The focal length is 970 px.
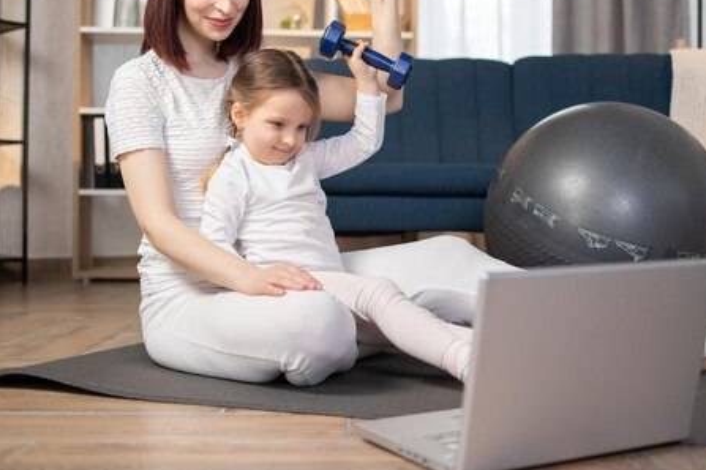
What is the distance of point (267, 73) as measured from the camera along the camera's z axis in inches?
62.3

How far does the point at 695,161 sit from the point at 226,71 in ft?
3.10

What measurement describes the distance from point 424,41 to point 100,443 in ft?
10.8

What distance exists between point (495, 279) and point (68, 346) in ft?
4.62

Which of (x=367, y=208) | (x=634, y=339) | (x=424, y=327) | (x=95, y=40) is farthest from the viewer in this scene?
(x=95, y=40)

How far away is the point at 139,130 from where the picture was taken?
161 centimetres

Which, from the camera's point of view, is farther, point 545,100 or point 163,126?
point 545,100

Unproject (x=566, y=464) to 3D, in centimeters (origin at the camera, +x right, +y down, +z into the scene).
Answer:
(24, 26, 108)

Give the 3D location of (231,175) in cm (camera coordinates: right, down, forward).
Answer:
(-20, -10, 158)

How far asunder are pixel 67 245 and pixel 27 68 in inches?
30.3

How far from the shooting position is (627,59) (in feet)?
11.4

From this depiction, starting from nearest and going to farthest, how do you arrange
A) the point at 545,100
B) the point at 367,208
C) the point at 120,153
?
the point at 120,153 → the point at 367,208 → the point at 545,100

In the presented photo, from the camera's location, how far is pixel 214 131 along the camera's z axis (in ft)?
5.51

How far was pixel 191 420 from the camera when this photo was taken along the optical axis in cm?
133

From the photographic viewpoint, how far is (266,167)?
1.62 metres

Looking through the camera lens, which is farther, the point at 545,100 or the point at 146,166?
the point at 545,100

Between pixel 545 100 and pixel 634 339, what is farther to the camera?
pixel 545 100

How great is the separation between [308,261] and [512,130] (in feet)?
6.54

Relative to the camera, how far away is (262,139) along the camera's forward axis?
1.58m

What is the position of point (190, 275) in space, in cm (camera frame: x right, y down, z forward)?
(-27, 7, 163)

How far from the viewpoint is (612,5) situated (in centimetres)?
408

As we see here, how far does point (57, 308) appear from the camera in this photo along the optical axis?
2863mm

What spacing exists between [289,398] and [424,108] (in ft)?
7.02
